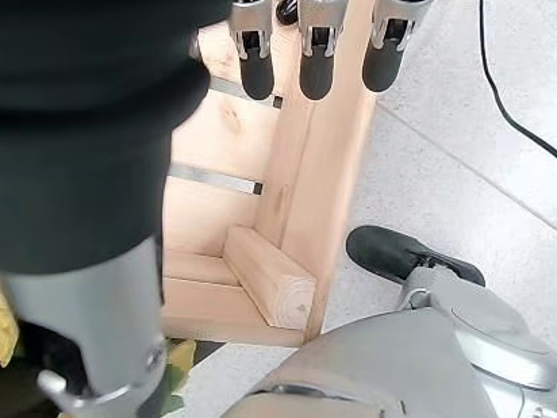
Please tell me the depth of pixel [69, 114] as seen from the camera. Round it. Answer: about 6 cm
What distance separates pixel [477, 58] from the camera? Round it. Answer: about 62 cm
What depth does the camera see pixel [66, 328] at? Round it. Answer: about 8 cm
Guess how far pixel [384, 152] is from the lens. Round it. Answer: about 64 cm
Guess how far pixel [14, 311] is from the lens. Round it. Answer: about 8 cm
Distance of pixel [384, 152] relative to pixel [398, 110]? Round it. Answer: about 6 cm
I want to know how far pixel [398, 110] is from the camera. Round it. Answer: about 63 cm
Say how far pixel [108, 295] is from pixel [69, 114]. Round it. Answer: about 4 cm
